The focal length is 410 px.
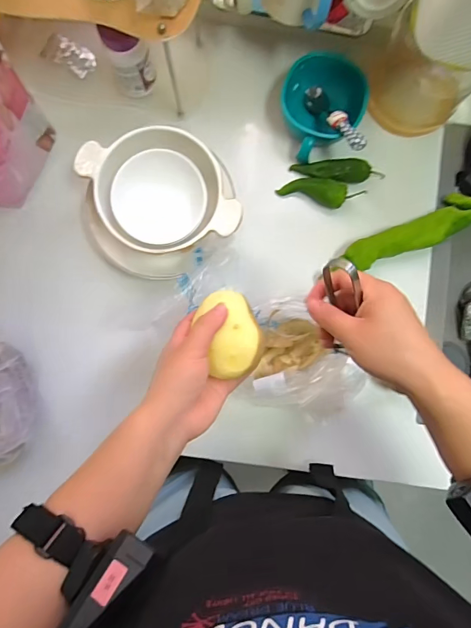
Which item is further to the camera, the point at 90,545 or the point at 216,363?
the point at 216,363

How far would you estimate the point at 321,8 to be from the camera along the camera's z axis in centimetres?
46.9

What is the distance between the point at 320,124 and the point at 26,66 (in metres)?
0.43

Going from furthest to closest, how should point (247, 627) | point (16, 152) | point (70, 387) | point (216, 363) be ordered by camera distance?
point (70, 387), point (16, 152), point (216, 363), point (247, 627)

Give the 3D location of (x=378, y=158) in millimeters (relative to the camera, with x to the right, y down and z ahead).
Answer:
(209, -227, 596)

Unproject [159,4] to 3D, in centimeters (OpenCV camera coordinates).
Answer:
(-8.2, -33.4, 44.0)

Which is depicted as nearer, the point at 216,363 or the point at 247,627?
the point at 247,627

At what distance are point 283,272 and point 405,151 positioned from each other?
25.2 cm

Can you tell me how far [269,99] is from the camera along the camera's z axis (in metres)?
0.61

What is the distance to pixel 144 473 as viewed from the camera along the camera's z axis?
337mm

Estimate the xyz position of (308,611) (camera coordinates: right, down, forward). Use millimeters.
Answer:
(47, 190, 260)

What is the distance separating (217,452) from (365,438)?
20.5cm

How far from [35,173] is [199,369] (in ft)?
1.36

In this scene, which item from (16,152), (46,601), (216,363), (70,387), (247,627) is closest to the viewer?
(247,627)

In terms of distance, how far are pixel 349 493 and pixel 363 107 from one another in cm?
54.4

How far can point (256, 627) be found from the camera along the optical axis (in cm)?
24.4

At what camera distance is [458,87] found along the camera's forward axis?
55.7 cm

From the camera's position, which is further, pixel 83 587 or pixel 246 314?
pixel 246 314

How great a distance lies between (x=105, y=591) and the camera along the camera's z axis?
0.27 m

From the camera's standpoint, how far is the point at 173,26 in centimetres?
44.5

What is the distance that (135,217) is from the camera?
0.50 meters

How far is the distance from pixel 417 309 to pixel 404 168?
0.682ft

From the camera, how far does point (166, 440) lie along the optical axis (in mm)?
353
